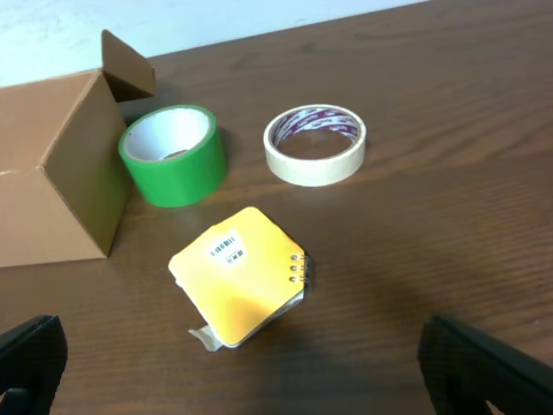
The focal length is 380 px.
Could you estimate how far the notepad is from the fingertips of the gripper?
[A] 7.5 centimeters
[B] 15.5 centimeters
-> [B] 15.5 centimeters
